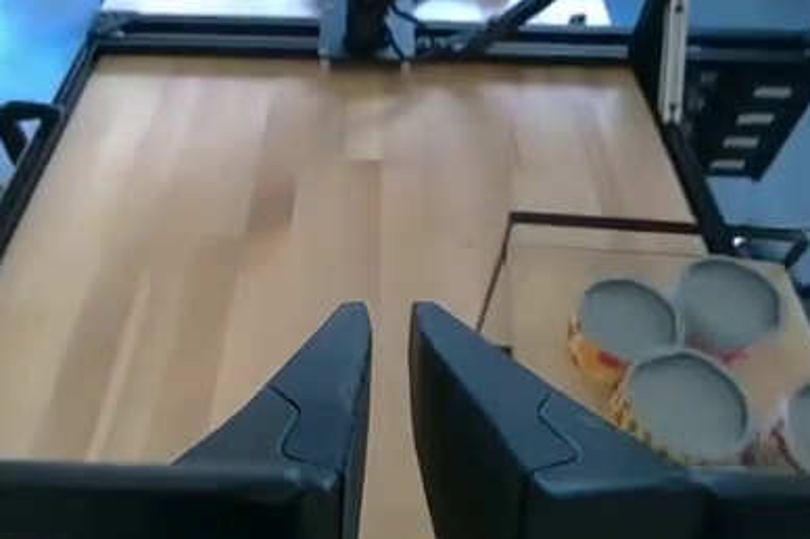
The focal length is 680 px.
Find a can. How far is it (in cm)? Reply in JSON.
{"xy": [625, 324], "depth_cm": 41.5}
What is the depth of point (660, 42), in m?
0.839
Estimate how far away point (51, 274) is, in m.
0.666
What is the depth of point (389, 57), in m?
0.892
